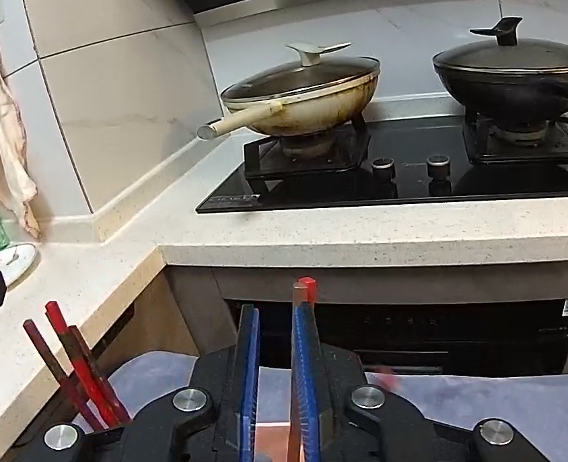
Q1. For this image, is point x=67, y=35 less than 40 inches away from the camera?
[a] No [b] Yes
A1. b

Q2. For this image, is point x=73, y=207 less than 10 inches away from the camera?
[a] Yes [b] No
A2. b

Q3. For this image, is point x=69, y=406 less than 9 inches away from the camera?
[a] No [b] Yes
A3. a

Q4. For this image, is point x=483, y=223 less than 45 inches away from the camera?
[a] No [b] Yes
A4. b

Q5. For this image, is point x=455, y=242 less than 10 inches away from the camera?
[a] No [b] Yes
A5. a

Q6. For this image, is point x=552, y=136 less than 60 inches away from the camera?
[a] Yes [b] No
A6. a

